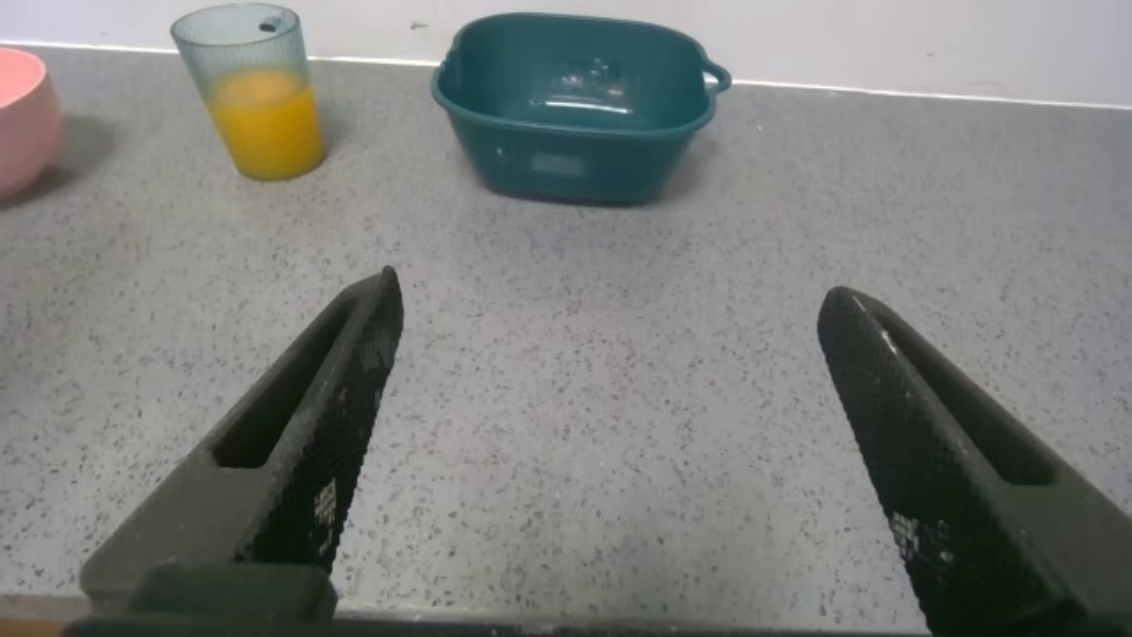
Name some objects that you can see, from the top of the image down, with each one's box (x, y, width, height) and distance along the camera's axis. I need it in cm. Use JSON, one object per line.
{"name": "glass of orange juice", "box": [172, 4, 153, 176], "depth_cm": 39.5}
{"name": "teal plastic basin", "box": [432, 14, 298, 189], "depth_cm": 54.8}

